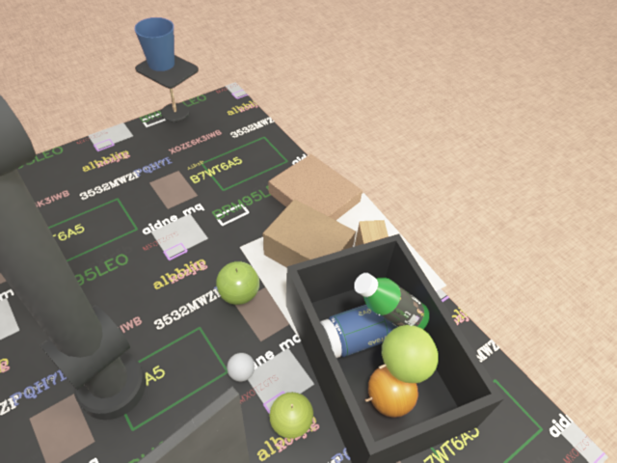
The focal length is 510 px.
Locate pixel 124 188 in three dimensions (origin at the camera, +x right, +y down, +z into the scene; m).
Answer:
(-0.377, -0.088, 1.051)

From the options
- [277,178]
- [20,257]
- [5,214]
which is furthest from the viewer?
[277,178]

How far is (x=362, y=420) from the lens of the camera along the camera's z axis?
2.161ft

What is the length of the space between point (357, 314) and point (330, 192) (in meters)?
0.298

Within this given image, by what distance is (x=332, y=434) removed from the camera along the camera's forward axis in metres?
0.763

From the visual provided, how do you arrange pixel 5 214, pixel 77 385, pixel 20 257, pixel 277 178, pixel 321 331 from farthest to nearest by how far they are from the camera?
pixel 277 178 → pixel 321 331 → pixel 77 385 → pixel 20 257 → pixel 5 214

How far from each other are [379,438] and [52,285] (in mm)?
503

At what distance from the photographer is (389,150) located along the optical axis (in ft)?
7.591

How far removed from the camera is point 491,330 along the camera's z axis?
176.6cm

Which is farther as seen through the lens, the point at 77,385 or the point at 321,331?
the point at 321,331

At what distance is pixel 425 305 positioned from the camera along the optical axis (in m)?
0.806

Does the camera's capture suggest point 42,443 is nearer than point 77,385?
No

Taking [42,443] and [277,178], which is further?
[277,178]

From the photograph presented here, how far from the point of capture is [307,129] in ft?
7.801

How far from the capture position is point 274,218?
1.020 m

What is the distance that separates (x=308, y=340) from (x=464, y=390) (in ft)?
0.800

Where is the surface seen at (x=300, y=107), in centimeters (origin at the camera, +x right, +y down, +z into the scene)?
(-4.0, -59.9, 247.7)

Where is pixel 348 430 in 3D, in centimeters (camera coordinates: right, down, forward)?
(5.5, 27.4, 70.5)

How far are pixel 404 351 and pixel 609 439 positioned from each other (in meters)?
1.254

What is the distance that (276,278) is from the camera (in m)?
0.931

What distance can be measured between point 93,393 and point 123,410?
0.051 meters

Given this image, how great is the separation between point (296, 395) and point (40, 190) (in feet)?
2.236

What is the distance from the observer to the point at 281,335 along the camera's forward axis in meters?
0.861
